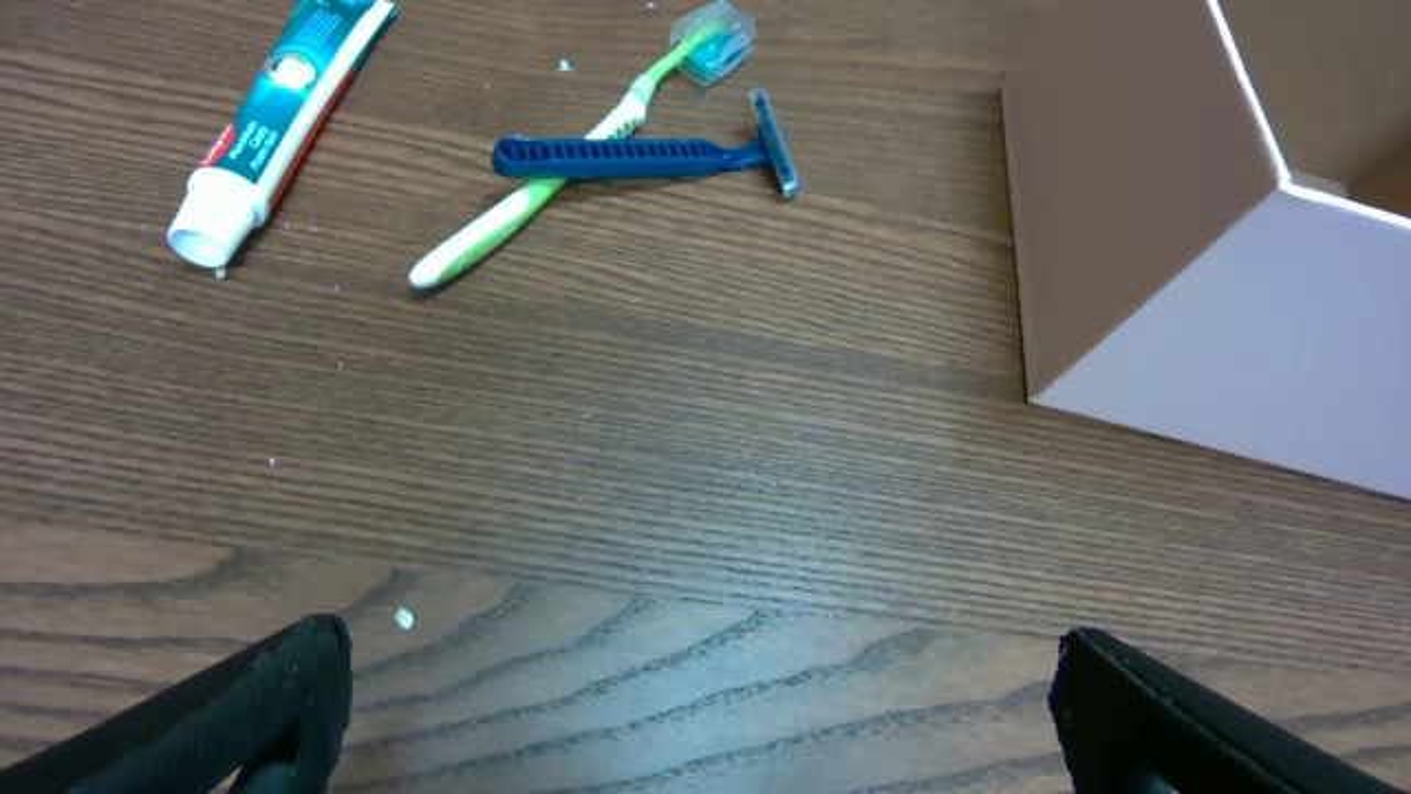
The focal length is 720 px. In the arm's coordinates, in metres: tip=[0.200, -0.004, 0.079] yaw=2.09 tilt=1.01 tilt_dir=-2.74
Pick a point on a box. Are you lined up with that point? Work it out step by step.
Box: at (1207, 117)
Where the gripper would land if it went straight down: (628, 731)
Offset right in the picture ~ 0.141 m
Offset up in the picture ~ 0.151 m
Picture right, in the arm's axes = (cos(yaw), sin(yaw)) = (cos(2.09), sin(2.09)) = (-0.496, 0.868)
Picture up, in the arm's axes = (-sin(yaw), cos(yaw)) = (-0.868, -0.496)
Move = offset right * picture right + offset up * picture up = 0.141 * (-0.496, 0.868) + 0.151 * (-0.868, -0.496) = (-0.201, 0.047) m
Goal = tip + move = (0.200, -0.004) + (-0.201, 0.047) = (-0.001, 0.043) m
Length of the move = sqrt((-0.201)**2 + 0.047**2) = 0.206 m
Lined up (within 0.02 m)? 0.206 >= 0.02, so no
